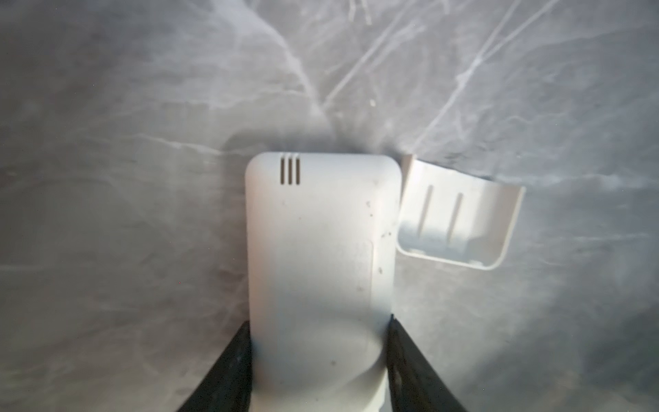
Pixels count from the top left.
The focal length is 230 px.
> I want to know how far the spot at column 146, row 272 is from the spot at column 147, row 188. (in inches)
Approximately 1.2 inches.
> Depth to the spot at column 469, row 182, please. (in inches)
Around 4.2 inches.
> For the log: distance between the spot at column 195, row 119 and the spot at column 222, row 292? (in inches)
Roughly 2.5 inches.
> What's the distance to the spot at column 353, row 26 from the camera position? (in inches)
About 3.5 inches from the camera.
